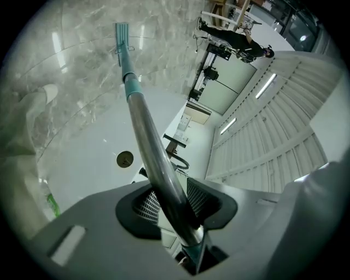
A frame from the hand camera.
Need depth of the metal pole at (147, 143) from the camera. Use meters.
0.095 m

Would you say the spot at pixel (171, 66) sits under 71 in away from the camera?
yes

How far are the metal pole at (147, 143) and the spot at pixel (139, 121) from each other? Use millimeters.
31 mm

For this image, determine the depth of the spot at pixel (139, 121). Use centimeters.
9.9 cm

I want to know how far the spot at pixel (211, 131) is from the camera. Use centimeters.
550.9 cm

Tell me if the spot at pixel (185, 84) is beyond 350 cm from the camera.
no

